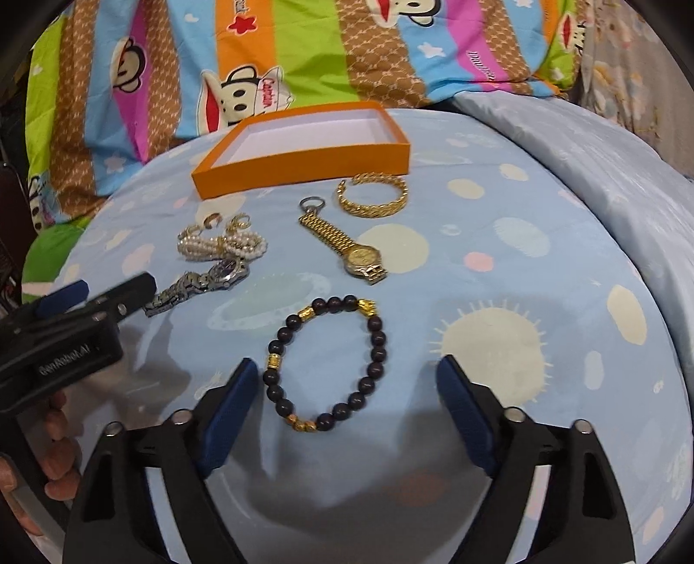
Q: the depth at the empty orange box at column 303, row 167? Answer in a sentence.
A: It's roughly 21.6cm from the lens.
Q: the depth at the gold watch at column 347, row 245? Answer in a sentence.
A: It's roughly 16.8cm from the lens.
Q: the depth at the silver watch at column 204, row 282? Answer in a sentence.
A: It's roughly 15.7cm from the lens.
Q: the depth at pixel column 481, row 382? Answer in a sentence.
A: It's roughly 11.0cm from the lens.
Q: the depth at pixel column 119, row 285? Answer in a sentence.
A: It's roughly 10.5cm from the lens.
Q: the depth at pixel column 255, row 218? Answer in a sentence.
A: It's roughly 20.1cm from the lens.
